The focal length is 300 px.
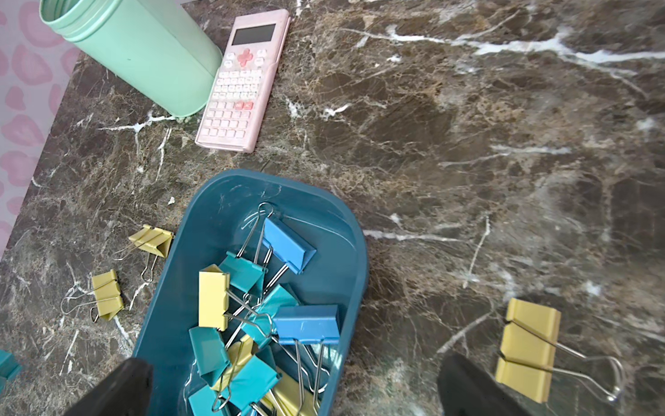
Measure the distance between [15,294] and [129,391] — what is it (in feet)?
1.838

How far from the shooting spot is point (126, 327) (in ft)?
1.070

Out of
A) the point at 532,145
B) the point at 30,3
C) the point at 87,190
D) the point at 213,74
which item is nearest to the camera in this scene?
the point at 532,145

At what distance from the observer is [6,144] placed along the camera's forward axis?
1.538 ft

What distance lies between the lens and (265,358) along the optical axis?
24.1 cm

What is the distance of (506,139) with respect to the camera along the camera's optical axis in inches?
9.91

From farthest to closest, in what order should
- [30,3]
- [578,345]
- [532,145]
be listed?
[30,3], [532,145], [578,345]

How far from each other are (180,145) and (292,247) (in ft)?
0.719

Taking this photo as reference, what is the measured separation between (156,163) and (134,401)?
0.361 metres

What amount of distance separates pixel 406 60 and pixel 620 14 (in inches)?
5.71

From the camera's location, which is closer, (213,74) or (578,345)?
(578,345)

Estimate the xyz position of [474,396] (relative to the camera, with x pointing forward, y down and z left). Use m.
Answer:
(0.085, 0.045, -0.036)

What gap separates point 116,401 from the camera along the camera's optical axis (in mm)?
72

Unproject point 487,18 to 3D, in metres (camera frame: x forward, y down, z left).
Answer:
(0.280, -0.152, -0.130)

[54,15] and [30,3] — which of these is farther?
[30,3]

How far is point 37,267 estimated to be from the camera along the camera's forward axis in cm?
41.0

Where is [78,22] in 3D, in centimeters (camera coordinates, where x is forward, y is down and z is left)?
(23.7, -15.4, 22.6)

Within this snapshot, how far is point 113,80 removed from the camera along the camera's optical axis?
459 mm

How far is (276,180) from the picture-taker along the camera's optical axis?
23.0cm

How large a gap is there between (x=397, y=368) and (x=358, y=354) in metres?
0.030

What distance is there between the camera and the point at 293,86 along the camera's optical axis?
1.086 ft

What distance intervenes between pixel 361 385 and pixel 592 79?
26.8 cm
